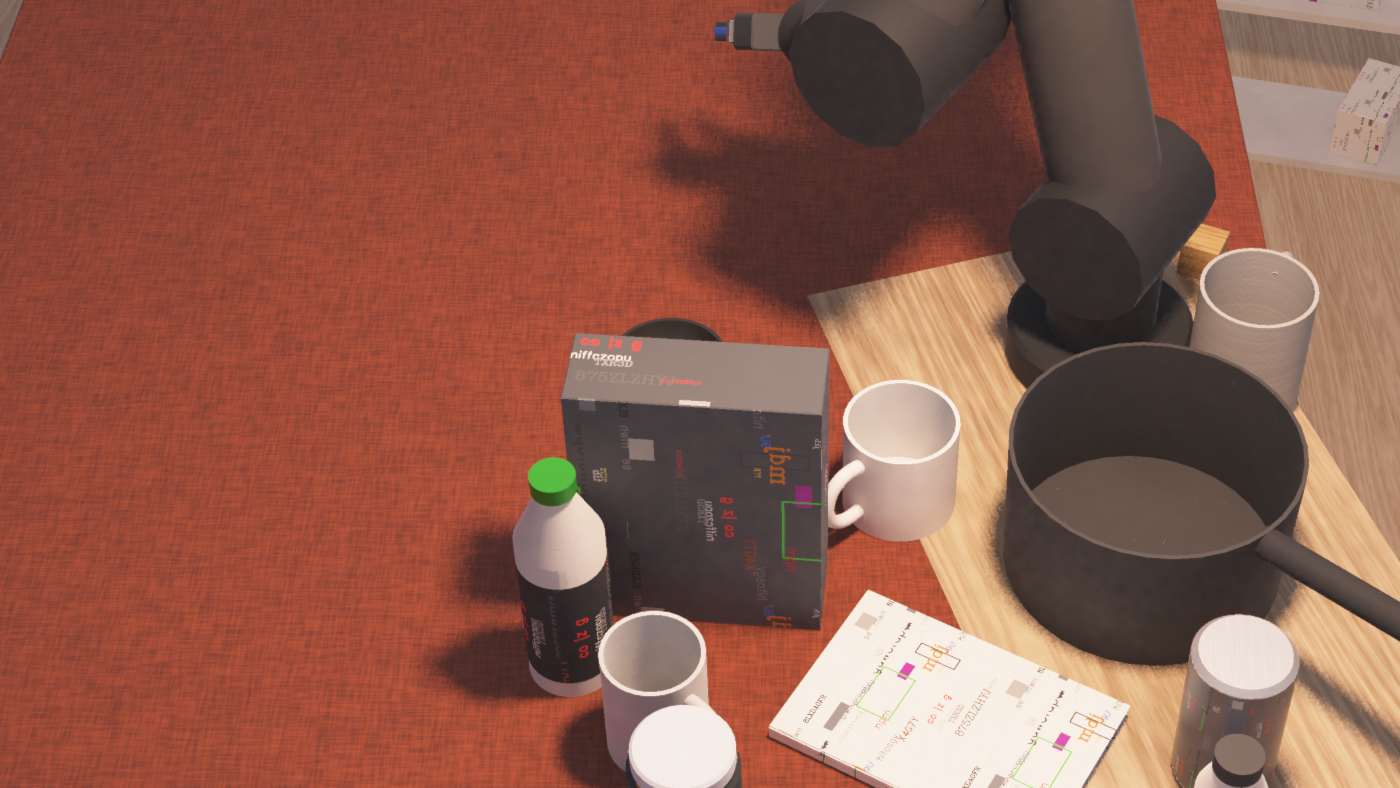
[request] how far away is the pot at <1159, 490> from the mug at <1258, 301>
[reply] 17 cm
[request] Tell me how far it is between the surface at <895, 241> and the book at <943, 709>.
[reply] 48 cm
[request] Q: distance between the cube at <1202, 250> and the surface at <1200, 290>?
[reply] 15 cm
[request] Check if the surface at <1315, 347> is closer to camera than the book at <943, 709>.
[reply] No
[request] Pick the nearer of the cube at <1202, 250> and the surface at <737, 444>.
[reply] The surface at <737, 444>
